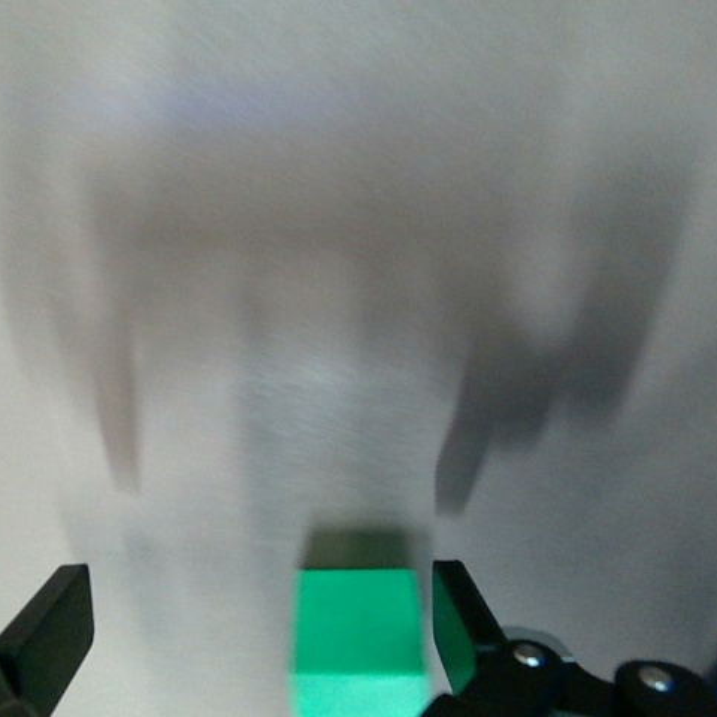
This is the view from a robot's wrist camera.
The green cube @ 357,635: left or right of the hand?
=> right
